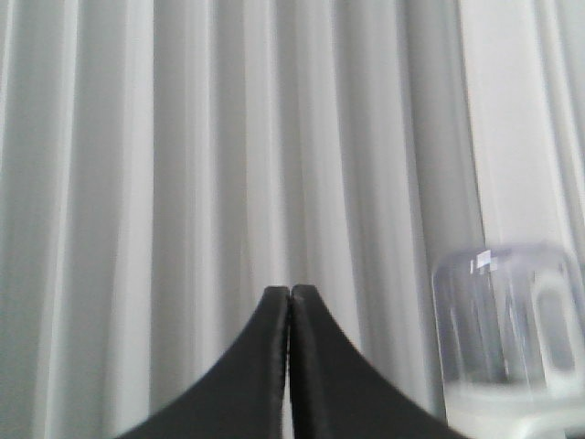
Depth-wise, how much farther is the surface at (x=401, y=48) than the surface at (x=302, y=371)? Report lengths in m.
0.823 metres
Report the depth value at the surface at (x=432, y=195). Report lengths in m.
0.883 metres
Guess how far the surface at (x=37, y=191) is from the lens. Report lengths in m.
0.845 metres
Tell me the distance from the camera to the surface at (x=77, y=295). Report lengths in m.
0.814 metres
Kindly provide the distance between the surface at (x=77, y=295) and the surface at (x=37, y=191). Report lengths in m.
0.208 metres
